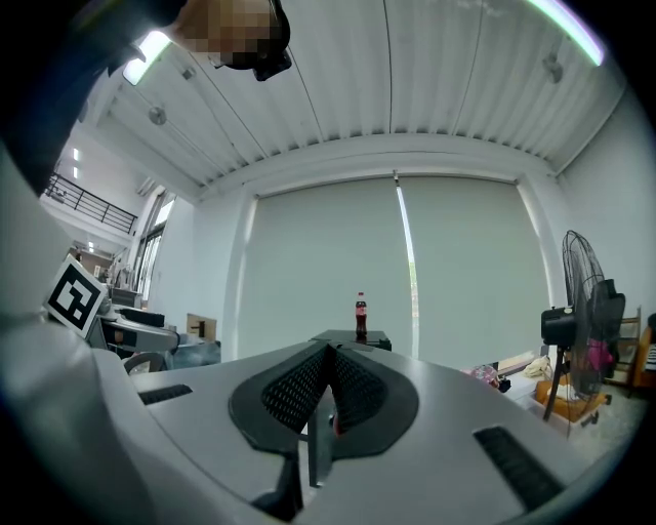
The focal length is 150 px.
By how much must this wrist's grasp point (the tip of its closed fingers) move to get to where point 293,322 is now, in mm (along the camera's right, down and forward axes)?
(-324, 466, 1225)

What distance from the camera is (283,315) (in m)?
1.368

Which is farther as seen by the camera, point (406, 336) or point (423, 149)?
point (423, 149)

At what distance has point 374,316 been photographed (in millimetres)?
1197

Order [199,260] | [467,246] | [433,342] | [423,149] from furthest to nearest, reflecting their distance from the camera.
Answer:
[199,260] → [423,149] → [467,246] → [433,342]

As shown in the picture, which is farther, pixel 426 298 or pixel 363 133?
pixel 363 133

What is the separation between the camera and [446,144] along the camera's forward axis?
116.8 cm

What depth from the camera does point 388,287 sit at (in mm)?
1228

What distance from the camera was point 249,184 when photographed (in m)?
1.706

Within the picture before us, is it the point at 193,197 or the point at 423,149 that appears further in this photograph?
the point at 193,197

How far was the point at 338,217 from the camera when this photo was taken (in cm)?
149.4

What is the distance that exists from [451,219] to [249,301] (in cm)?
217.3

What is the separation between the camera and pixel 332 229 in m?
1.477

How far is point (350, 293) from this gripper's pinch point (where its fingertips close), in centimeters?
120.8

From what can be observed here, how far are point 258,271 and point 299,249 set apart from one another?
50.7cm

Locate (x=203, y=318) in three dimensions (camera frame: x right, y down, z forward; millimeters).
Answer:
(-1336, 563, 1316)

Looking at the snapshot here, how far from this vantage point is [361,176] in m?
1.533

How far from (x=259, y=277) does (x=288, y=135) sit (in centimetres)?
155.4

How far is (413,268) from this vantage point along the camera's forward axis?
1.216m

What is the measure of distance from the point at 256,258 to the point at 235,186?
1099mm

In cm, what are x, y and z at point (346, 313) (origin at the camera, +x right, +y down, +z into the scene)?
(13.8, 40.2, 125.2)

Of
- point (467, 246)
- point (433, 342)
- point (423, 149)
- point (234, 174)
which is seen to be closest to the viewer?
point (433, 342)

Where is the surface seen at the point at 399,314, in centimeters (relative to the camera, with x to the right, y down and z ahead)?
(55.3, 39.7, 115.6)

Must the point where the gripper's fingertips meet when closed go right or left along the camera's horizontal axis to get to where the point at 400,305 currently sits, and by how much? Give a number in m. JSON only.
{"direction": "right", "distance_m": 0.572}

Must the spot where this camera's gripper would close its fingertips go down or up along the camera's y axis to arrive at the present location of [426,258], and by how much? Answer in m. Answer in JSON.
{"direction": "up", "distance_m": 0.105}

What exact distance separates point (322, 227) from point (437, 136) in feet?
5.291

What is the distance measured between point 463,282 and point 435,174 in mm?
1168
